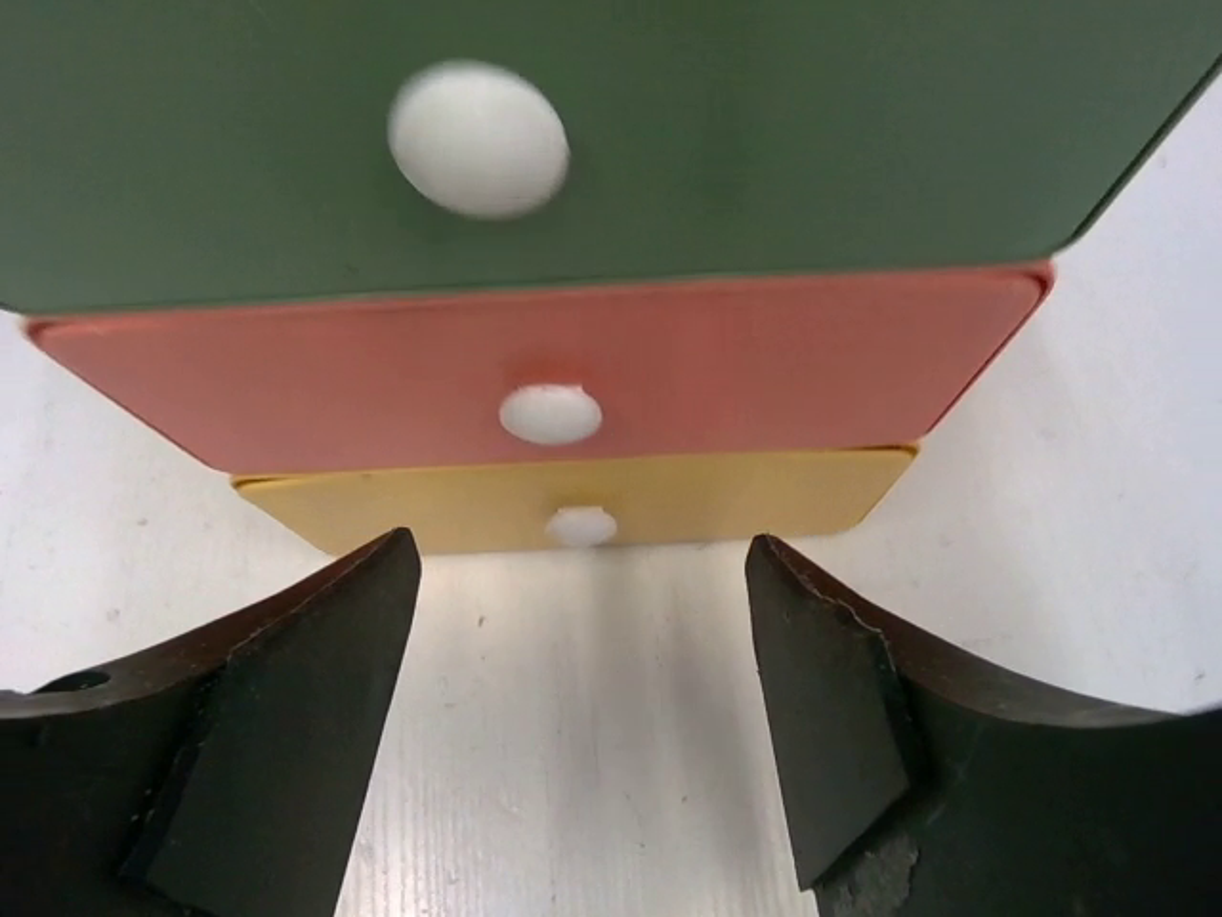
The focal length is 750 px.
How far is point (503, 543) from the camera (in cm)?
25.0
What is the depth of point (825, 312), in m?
0.132
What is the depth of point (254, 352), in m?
0.140
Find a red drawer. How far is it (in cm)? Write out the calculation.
Location: (774, 363)
Opposite edges: (105, 394), (994, 353)
Size in pixels = √((994 - 105)² + (394 - 353)²) = 890 px
Real size ≈ 17.9 cm
Distance from the camera = focal length × real size / size in pixels = 750 × 17.9 / 890 = 15.1 cm
